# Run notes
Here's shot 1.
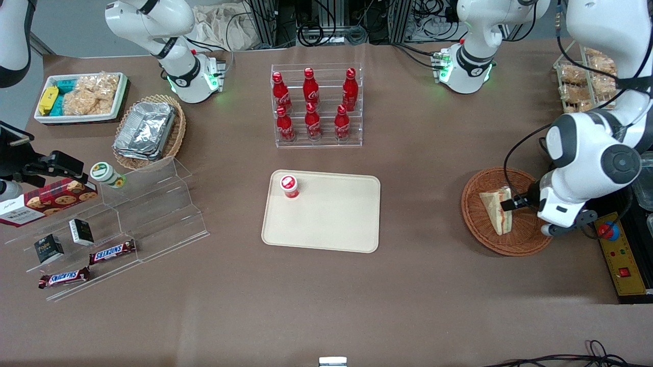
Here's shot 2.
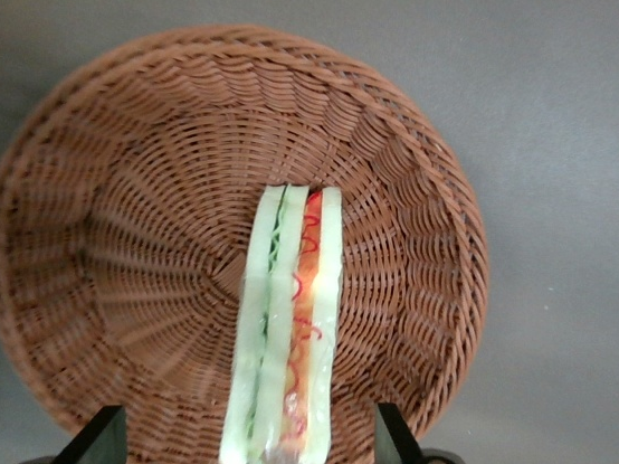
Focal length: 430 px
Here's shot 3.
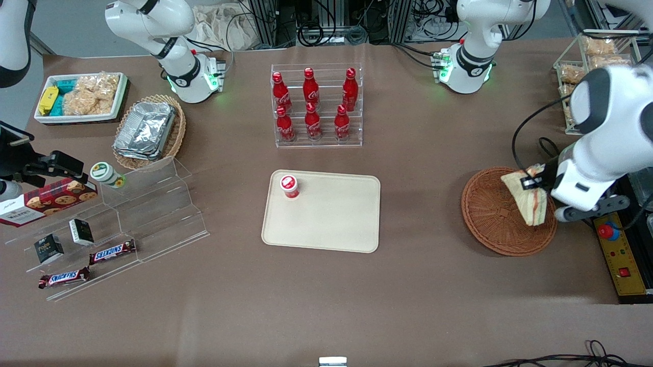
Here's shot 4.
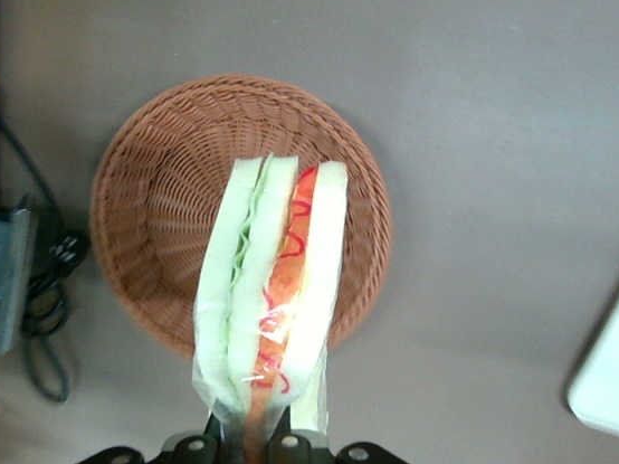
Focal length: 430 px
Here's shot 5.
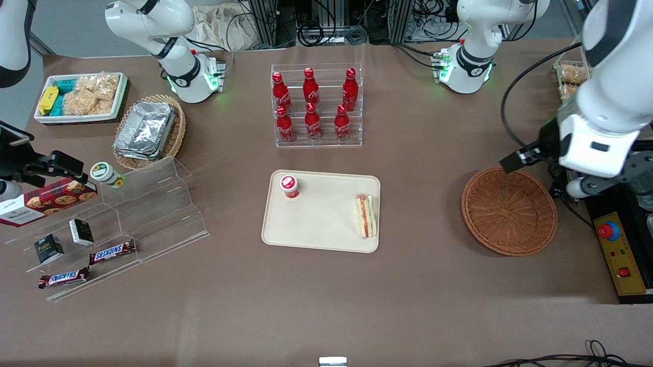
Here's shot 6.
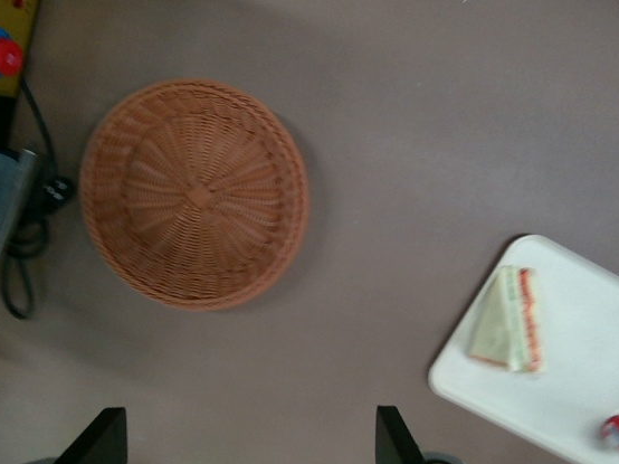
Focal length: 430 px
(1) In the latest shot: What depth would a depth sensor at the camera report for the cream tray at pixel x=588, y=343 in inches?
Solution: around 23.8 in
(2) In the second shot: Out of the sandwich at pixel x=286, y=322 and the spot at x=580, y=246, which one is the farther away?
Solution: the spot at x=580, y=246
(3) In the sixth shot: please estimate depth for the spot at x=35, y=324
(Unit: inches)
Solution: around 25.4 in
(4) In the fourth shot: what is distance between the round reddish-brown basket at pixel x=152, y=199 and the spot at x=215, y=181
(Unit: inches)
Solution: around 2.9 in
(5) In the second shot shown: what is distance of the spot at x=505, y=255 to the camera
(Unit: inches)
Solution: around 11.4 in
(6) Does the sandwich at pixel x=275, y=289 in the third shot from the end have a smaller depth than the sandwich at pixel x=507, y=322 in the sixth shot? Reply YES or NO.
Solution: YES
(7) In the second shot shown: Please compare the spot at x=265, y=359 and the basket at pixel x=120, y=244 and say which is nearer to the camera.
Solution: the spot at x=265, y=359
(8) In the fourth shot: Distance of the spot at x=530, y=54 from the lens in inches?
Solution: around 16.1 in
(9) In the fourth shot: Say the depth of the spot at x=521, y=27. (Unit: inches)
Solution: around 15.9 in
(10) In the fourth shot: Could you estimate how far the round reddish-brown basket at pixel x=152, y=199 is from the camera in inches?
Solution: around 18.1 in
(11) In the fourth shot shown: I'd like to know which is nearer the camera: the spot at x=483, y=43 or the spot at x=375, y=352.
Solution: the spot at x=483, y=43
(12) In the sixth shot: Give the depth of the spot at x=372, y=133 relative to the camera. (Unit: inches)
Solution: around 22.5 in
